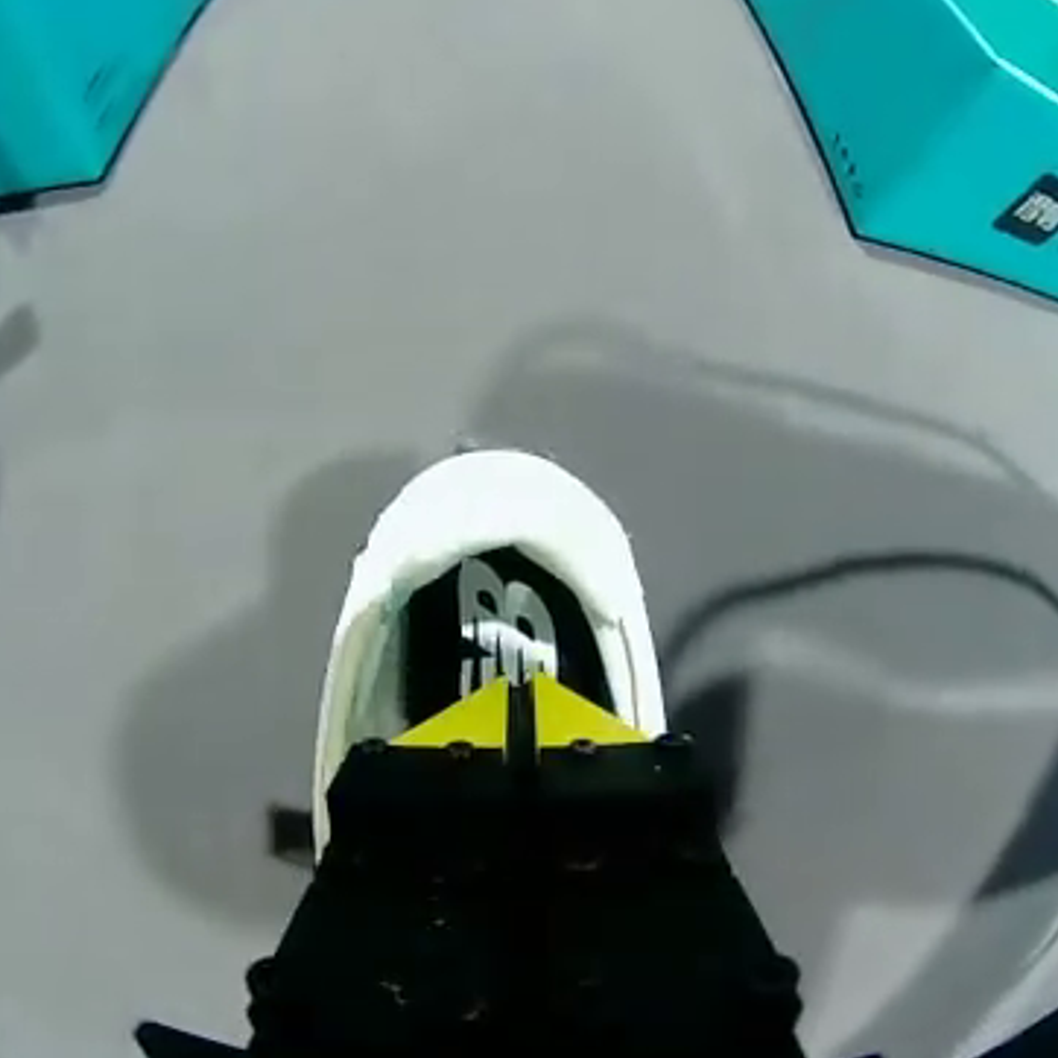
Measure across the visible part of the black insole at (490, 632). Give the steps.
Physical span ≈ 3.9 cm
Opposite edges: (403, 639), (590, 625)
Span in the image = sqrt((590 - 403)^2 + (639 - 625)^2) = 188 px
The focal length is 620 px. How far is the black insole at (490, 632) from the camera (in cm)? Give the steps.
Depth = focal length * physical span / span in the image = 620 * 3.9 / 188 = 12.9 cm
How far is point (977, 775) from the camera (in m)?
0.208
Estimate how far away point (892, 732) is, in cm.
21.2
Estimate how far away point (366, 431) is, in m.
0.226
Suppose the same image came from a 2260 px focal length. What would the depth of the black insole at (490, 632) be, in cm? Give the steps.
Depth = focal length * physical span / span in the image = 2260 * 3.9 / 188 = 46.9 cm
